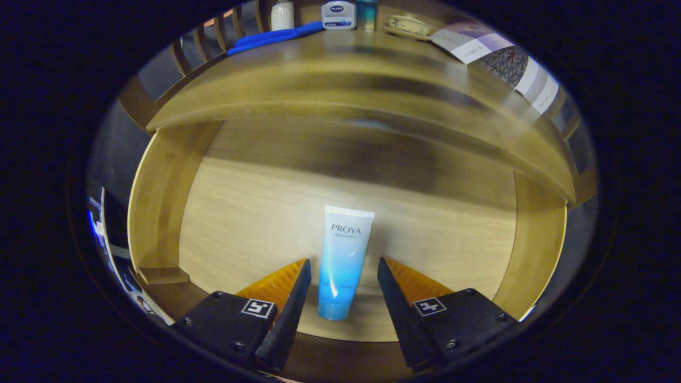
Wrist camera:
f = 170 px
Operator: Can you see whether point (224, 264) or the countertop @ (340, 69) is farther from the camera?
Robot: point (224, 264)
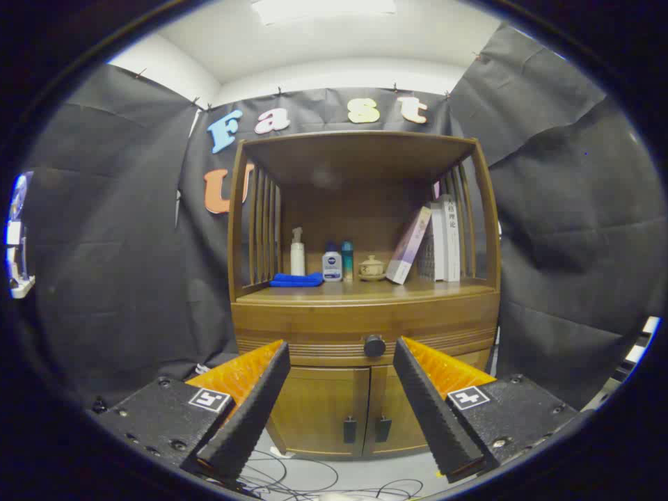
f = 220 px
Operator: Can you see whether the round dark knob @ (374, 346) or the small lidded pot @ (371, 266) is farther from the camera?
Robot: the small lidded pot
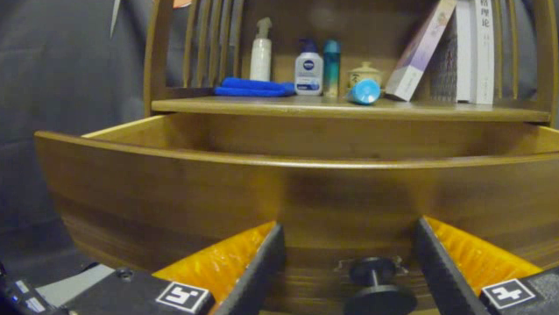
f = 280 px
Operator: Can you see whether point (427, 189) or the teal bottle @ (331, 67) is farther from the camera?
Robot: the teal bottle @ (331, 67)
